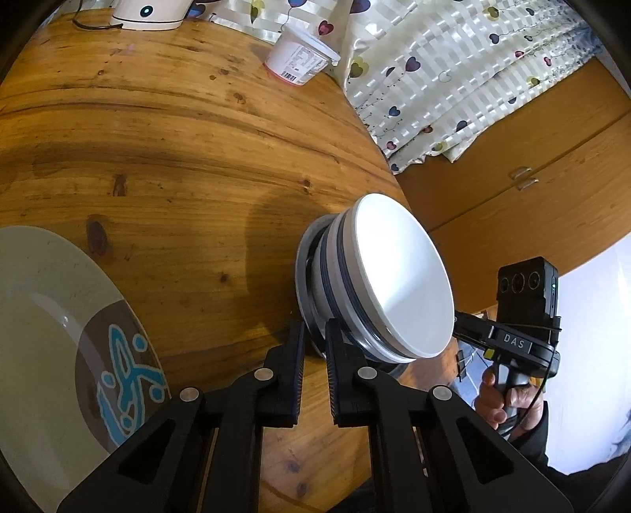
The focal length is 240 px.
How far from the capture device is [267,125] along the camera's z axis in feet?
0.777

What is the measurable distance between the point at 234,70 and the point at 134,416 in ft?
1.251

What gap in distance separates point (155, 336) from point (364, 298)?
109mm

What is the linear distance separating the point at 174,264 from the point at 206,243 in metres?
0.027

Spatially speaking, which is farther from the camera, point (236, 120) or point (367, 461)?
point (236, 120)

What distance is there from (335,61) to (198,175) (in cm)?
33.5

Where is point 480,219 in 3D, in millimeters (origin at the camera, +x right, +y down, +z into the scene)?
(678, -183, 802)

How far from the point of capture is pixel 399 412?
0.057 m

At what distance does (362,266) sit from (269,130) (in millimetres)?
207

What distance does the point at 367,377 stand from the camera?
0.074 meters

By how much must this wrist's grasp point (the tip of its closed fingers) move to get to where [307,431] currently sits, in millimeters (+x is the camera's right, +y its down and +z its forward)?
(-4, 78, 6)

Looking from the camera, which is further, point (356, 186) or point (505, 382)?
point (356, 186)

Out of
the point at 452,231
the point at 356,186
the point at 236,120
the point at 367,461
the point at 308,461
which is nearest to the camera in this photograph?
the point at 308,461

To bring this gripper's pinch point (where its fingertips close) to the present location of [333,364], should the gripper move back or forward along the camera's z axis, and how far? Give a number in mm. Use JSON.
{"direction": "back", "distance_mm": 45}

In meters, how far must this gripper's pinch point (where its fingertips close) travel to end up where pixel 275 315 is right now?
0.038

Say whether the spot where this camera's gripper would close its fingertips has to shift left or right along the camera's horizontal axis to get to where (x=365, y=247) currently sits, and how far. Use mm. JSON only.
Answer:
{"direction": "right", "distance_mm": 26}

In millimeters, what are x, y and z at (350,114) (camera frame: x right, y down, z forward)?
(79, -322, 446)

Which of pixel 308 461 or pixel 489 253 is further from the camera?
pixel 489 253

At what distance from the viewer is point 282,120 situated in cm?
26.1

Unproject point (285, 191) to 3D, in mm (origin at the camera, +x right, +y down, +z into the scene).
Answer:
(-26, -67, 213)

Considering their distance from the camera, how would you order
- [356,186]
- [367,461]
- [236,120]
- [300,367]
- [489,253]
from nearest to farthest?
[300,367] < [367,461] < [236,120] < [356,186] < [489,253]

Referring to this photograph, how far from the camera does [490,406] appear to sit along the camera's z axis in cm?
16.4

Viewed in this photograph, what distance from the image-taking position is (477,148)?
765 mm

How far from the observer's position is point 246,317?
0.477ft

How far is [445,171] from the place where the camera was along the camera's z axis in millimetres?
885

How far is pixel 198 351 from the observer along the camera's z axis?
0.118 m

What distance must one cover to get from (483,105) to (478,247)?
22.93 inches
